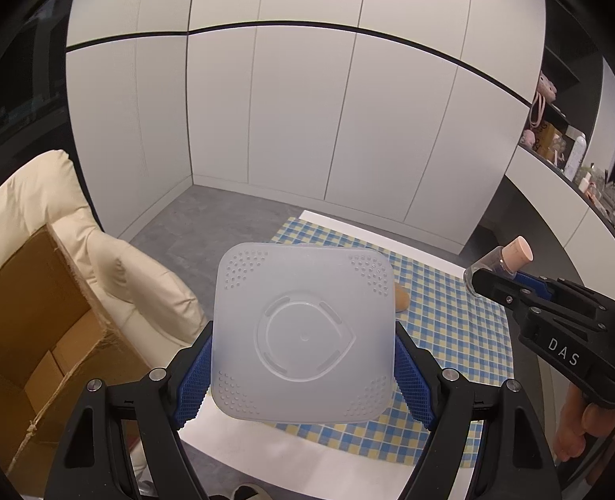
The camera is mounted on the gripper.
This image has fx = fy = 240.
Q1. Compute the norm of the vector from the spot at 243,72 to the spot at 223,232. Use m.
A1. Approximately 0.86 m

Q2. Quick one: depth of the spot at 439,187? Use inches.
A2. Approximately 44 in

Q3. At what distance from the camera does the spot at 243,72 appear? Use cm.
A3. Approximately 97 cm

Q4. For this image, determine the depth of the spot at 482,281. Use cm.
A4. Approximately 14 cm

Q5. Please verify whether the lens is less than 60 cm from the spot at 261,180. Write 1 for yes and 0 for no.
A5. 0

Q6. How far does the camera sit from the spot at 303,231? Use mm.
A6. Approximately 548 mm

